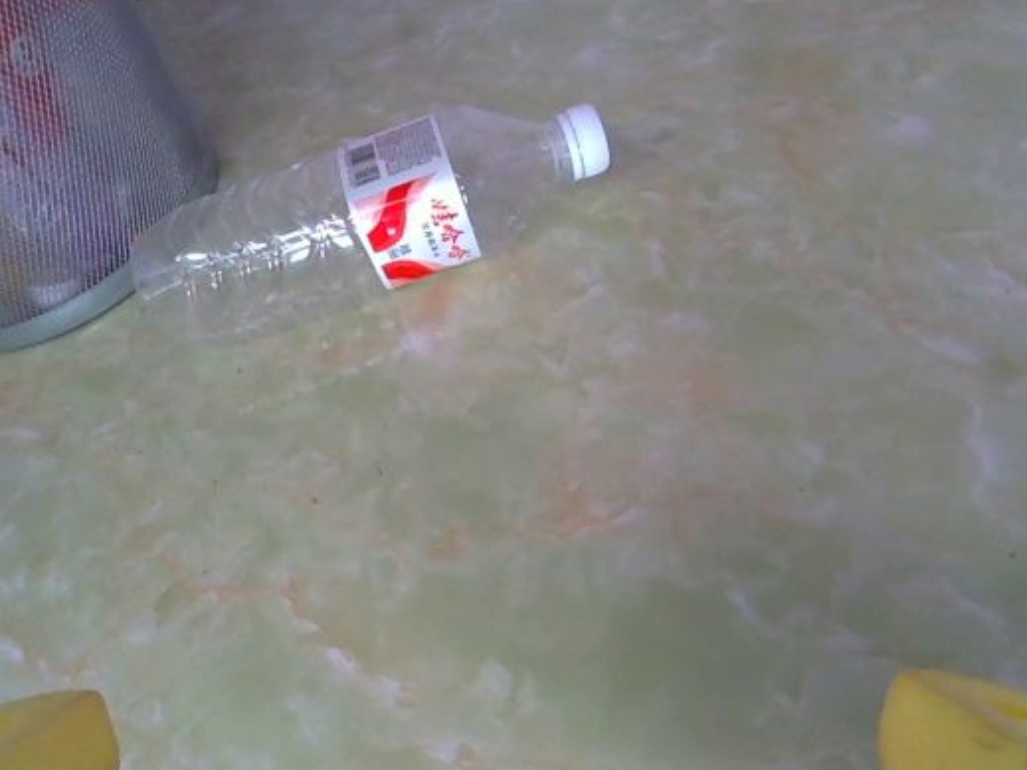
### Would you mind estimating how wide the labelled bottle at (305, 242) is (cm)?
7.0 centimeters

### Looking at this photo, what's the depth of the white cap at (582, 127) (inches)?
13.7 inches

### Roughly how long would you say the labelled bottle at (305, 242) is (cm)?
22.7 centimeters

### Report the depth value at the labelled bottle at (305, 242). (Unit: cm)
34.5 centimeters

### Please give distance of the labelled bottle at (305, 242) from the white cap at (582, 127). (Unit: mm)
136 millimeters

